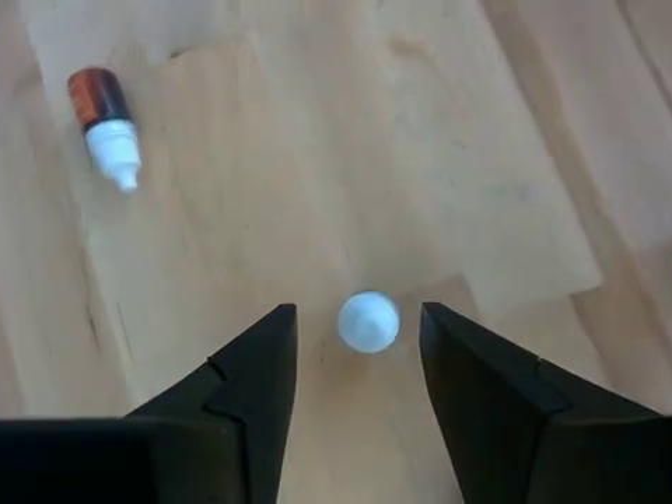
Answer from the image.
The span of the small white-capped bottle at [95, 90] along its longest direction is 0.05 meters.
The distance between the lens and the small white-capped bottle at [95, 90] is 0.17 meters.
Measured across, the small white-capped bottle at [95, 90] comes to 0.02 meters.
